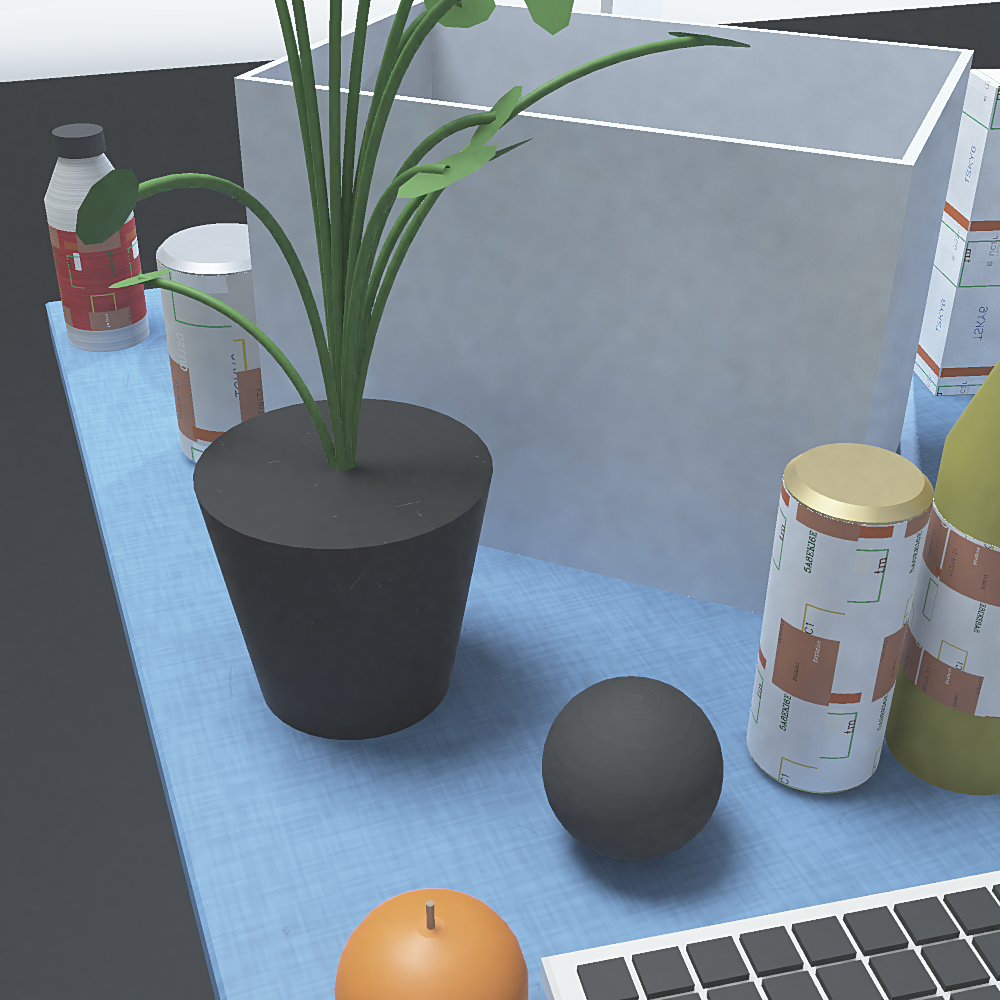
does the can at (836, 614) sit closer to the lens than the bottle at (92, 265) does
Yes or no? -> Yes.
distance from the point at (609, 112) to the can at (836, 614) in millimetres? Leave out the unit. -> 375
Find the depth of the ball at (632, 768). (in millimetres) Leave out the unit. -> 466
